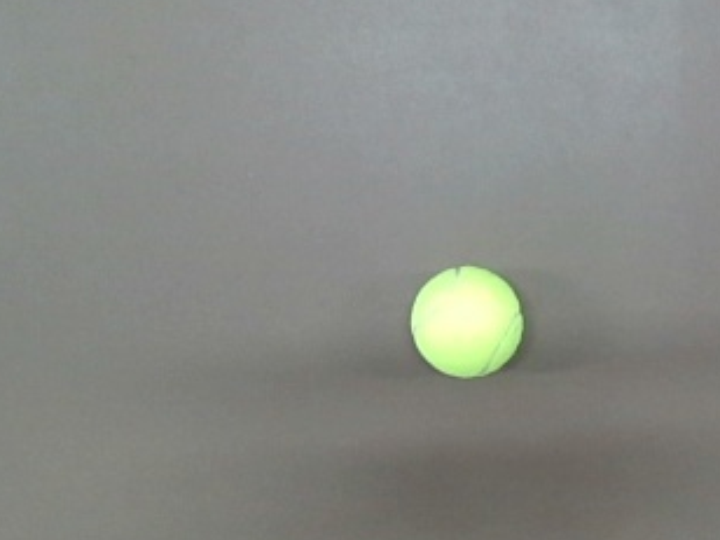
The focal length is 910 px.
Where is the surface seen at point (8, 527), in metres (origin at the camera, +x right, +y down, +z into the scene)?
(-0.219, 0.163, 0.625)

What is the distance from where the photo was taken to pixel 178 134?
56.5 cm

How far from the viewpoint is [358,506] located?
583 millimetres

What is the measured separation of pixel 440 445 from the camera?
1.859ft

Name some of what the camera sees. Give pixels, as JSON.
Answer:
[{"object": "ball", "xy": [471, 319]}]

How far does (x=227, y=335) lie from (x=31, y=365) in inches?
4.93

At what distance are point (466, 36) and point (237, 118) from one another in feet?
0.475

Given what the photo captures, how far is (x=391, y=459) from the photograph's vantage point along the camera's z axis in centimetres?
57.4

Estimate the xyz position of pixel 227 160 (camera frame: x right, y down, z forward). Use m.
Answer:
(-0.077, -0.066, 0.562)

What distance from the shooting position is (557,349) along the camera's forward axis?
21.43 inches

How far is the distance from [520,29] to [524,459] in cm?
26.2

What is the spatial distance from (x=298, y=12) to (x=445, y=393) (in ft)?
0.803

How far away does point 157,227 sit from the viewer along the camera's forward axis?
576mm

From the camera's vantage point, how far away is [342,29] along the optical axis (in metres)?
0.538

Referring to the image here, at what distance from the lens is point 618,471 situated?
0.550m
